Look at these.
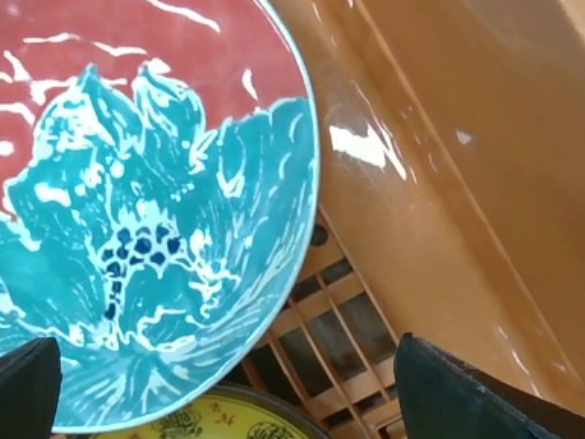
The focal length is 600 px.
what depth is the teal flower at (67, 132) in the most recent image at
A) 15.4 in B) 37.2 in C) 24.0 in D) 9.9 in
D)
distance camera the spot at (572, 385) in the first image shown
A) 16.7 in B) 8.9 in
B)
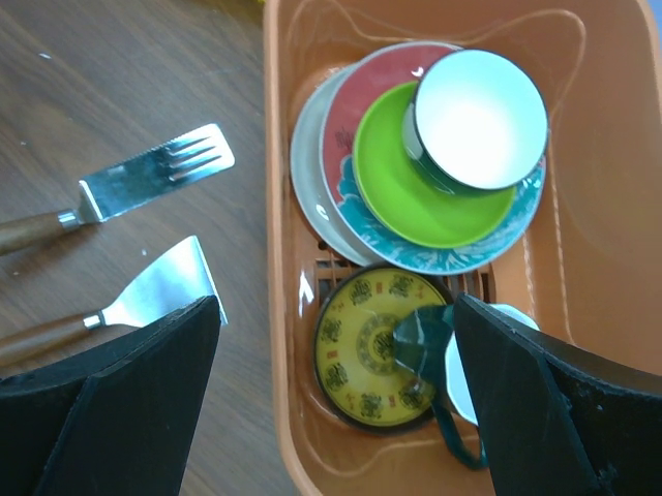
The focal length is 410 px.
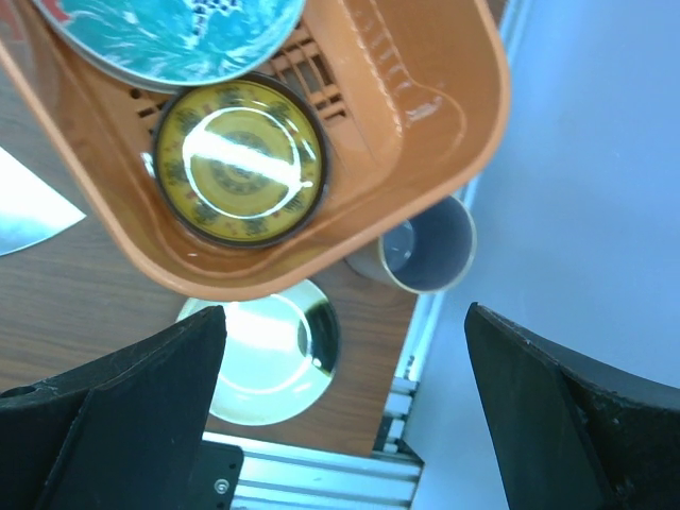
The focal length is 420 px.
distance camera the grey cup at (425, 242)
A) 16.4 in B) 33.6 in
A)
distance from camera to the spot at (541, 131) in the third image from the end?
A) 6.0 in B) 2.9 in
A)
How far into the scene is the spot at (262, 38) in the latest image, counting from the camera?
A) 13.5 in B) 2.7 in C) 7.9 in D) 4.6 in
A)
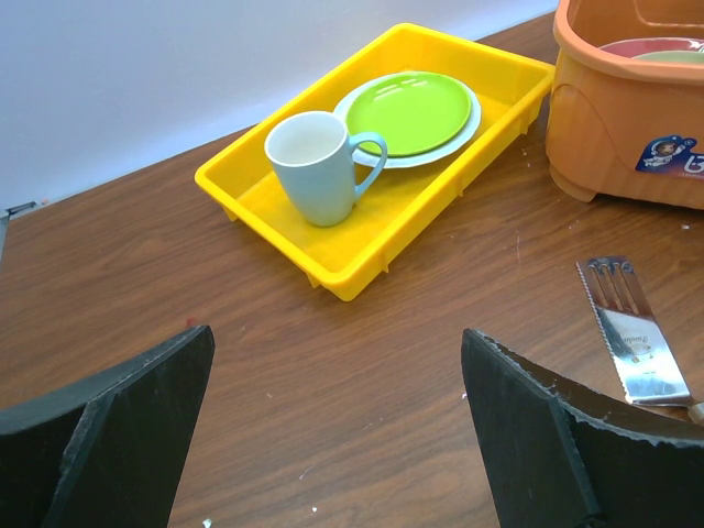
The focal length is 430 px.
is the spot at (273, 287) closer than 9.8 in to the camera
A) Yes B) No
B)
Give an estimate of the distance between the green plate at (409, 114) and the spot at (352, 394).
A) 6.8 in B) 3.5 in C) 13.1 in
C)
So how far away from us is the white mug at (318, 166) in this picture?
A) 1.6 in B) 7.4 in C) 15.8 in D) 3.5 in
C)
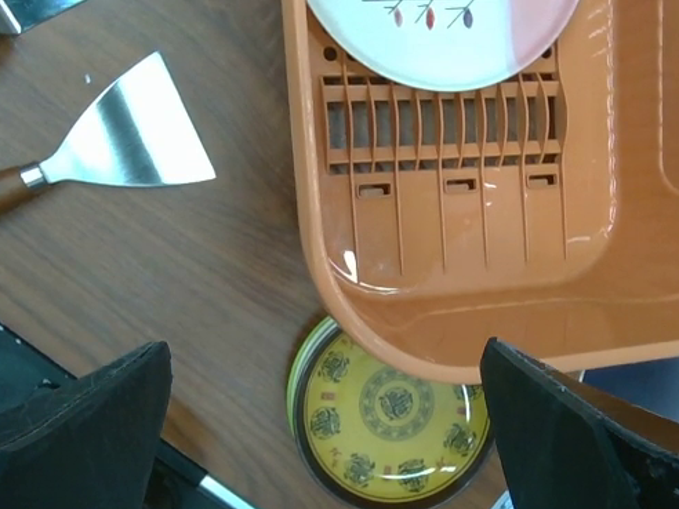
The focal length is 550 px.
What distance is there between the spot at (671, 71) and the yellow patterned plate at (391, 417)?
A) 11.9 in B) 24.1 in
A)
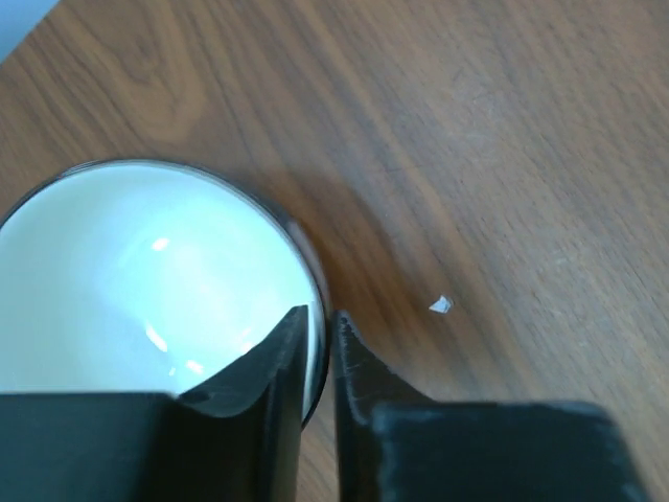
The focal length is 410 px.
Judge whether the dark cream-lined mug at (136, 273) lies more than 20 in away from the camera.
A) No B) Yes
A)
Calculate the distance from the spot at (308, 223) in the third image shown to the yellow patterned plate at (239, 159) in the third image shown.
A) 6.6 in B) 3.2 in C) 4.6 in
B)
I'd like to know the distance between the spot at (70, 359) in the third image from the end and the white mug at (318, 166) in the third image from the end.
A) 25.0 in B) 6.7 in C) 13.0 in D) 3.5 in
C)
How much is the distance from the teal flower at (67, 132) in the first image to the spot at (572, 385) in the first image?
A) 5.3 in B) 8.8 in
B)
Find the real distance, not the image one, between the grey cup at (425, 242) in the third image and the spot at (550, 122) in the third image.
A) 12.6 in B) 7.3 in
B)
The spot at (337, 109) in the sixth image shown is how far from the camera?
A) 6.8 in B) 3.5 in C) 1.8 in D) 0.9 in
A)
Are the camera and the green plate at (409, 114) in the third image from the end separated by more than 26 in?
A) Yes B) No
B)
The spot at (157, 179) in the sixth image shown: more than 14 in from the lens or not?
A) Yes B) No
B)
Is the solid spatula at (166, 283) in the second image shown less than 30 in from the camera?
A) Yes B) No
A)
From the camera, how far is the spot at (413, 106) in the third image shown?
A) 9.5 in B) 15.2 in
B)
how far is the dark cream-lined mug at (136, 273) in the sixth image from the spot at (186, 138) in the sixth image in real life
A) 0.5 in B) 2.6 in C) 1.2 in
B)
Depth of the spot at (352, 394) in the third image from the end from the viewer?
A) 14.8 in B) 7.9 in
A)
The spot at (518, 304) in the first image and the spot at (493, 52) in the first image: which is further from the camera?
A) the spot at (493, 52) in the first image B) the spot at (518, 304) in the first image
B)
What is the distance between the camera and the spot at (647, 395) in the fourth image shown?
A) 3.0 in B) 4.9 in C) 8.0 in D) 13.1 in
D)
